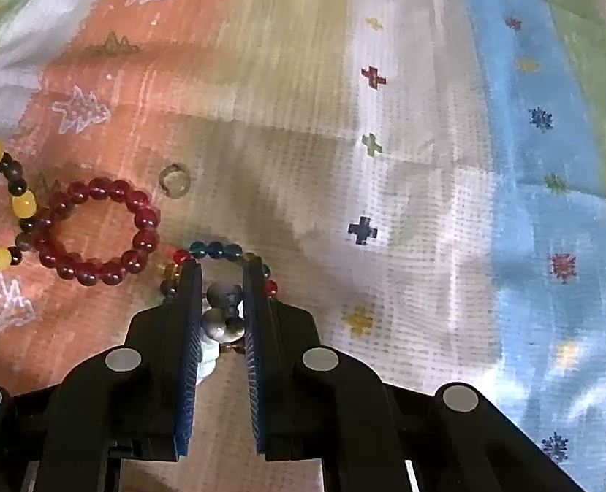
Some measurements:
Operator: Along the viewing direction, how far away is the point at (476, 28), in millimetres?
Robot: About 330 millimetres.
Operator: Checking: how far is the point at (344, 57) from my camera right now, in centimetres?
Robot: About 30 centimetres.
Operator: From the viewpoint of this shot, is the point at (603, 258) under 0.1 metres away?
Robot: Nope.
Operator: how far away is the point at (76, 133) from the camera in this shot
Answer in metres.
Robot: About 0.25 metres.
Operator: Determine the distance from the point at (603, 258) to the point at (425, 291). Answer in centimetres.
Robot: About 15 centimetres.
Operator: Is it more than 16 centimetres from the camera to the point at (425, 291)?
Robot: Yep.
